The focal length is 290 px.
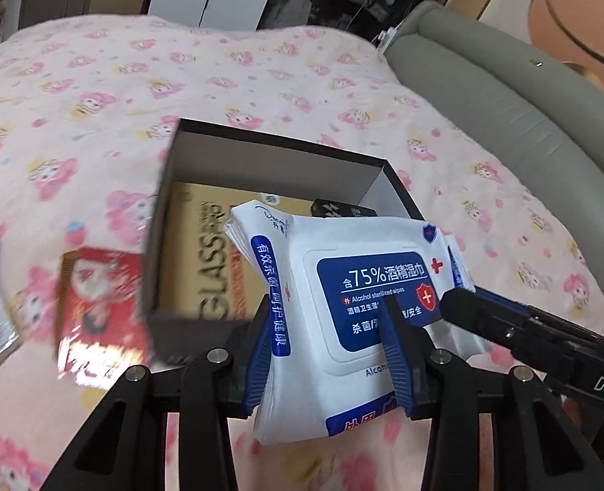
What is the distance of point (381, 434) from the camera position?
0.226 m

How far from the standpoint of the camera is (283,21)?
58.62 inches

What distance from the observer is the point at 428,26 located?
0.963 m

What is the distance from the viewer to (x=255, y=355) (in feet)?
0.274

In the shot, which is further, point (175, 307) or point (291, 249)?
point (175, 307)

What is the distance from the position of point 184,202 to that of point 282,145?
5.48 inches

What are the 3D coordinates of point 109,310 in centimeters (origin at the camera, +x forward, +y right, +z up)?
(22.3, -18.5, -6.4)

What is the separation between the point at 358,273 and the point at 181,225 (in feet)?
0.769

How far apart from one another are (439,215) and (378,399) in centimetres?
44.1

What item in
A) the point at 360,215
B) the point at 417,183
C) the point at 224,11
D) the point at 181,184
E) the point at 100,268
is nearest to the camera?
the point at 100,268

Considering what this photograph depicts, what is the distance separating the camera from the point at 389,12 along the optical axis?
4.838ft

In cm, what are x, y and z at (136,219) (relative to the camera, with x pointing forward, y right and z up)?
(29.4, -19.5, 2.7)

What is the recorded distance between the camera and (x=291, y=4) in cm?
138.7

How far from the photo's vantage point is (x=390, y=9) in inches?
57.00

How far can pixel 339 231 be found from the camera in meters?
0.138

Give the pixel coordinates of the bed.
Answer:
(98, 80)

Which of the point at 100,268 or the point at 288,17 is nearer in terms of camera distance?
the point at 100,268

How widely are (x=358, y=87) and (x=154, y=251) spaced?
2.444 feet
